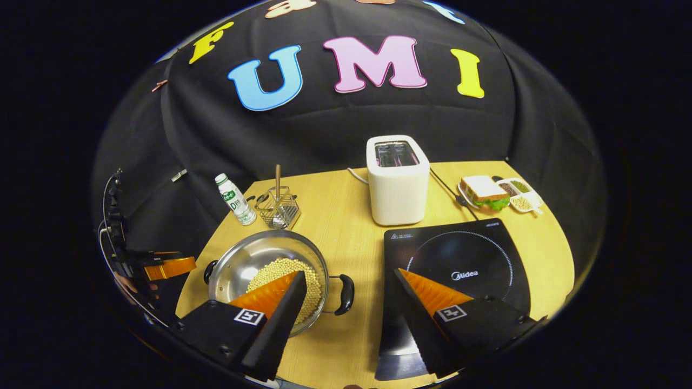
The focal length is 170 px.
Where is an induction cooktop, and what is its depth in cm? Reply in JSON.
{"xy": [462, 254], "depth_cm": 23.6}
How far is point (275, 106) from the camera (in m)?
0.549
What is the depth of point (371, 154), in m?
0.369
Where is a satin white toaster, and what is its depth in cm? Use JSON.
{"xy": [397, 160], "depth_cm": 33.5}
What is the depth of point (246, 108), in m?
0.542
